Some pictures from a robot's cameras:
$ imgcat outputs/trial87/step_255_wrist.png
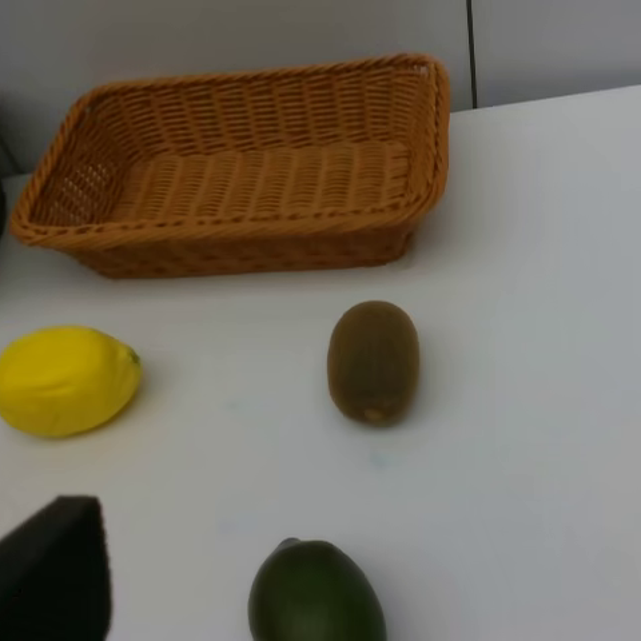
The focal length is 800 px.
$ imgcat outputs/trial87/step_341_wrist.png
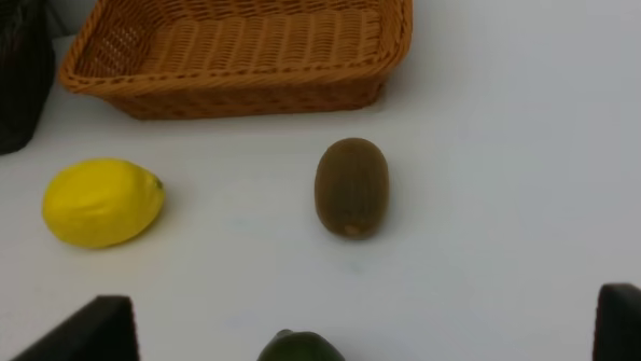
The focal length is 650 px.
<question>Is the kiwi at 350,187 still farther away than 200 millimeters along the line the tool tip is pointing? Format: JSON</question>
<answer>{"result": true}</answer>
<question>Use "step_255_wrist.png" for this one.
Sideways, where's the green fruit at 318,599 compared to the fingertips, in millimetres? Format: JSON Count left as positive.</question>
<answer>{"left_mm": 22}</answer>
